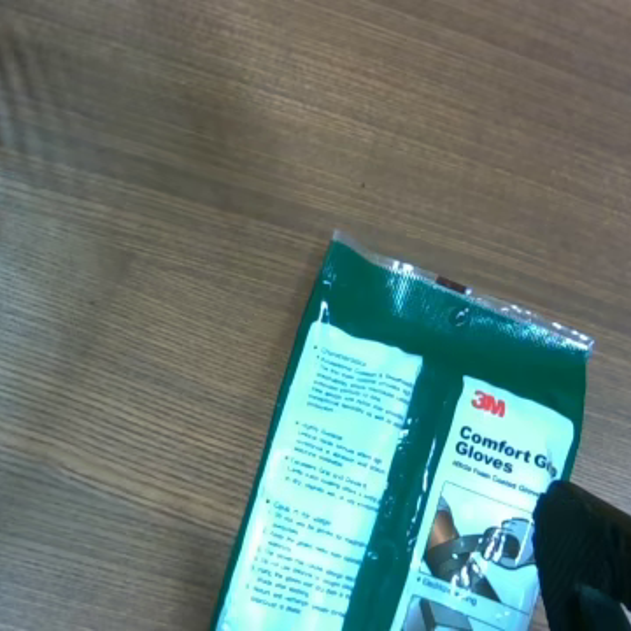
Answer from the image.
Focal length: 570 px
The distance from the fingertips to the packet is 0.167 m.
